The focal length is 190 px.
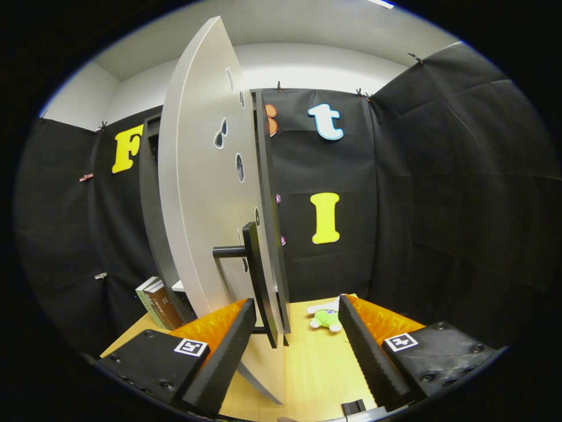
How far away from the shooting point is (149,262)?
0.796 meters

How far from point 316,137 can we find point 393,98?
0.475m

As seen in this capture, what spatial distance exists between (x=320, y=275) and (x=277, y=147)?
0.754 m

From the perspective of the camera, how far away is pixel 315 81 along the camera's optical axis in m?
0.822

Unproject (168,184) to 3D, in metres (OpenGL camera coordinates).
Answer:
(-0.069, 0.019, -0.102)

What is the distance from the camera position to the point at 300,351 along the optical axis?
0.480 metres

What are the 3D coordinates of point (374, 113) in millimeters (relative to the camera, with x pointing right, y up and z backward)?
(485, 604, -813)

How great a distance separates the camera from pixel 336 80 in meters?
0.820

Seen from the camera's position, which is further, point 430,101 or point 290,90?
point 290,90

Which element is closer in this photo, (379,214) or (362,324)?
(362,324)

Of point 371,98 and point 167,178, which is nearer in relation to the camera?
point 167,178

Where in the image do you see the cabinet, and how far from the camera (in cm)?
[148,199], 46.5 cm

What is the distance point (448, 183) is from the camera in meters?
0.496

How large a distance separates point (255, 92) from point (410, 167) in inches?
27.52

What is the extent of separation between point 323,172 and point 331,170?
0.137 ft

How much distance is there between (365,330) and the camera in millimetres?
79

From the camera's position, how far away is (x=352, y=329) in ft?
0.308

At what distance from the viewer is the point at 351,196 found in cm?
88.0
